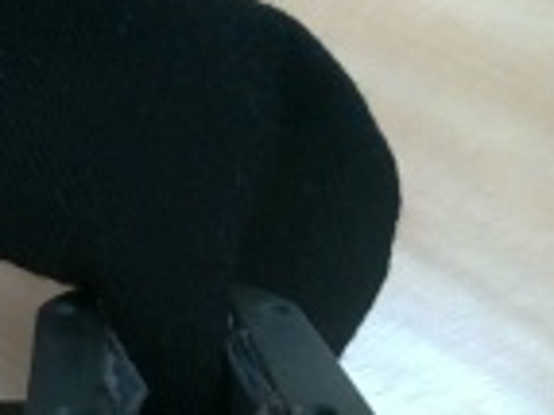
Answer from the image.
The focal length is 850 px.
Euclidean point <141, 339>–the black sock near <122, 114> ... 2.7 cm
